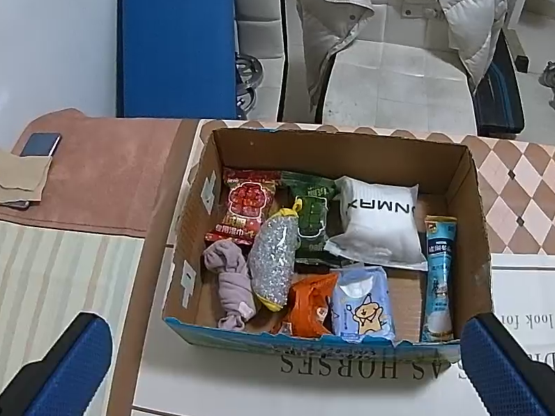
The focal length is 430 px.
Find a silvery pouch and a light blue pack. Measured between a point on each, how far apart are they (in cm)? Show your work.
Silvery pouch: pixel (273, 262), depth ≈ 48.0 cm
Light blue pack: pixel (362, 304), depth ≈ 48.5 cm
Offset in the image plane ≈ 11.6 cm
Depth offset = 48.5 − 48.0 = 0.5 cm
Distance = √(offset in the image plane² + depth offset²) = √(11.6² + 0.5²) = 11.6 cm
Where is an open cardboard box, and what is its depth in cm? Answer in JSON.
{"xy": [480, 234], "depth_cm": 44.9}
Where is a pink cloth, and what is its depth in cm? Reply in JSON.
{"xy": [231, 283], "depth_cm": 48.6}
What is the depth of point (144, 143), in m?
0.671
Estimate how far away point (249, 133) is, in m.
0.535
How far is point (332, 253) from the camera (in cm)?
51.7
